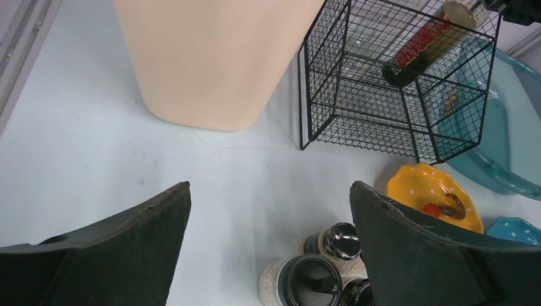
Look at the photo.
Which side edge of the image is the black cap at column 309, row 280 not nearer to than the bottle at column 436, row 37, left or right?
right
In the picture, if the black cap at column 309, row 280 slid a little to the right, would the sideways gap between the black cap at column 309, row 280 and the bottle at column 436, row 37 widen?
no
